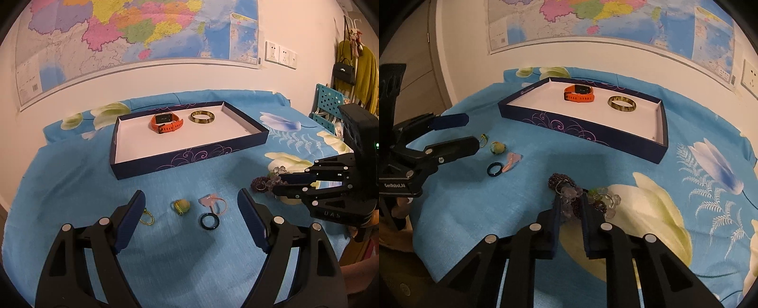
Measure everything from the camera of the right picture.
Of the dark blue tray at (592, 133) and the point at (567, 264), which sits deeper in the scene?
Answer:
The dark blue tray at (592, 133) sits farther back.
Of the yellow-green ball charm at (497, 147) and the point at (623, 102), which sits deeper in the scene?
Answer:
The point at (623, 102) sits farther back.
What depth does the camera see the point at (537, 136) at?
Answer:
It's about 21.3 centimeters away.
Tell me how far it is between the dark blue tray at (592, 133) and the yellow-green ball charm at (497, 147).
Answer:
approx 13.4 centimeters
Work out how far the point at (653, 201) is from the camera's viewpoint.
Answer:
Maybe 13.2 centimeters.
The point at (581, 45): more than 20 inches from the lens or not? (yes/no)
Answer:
No
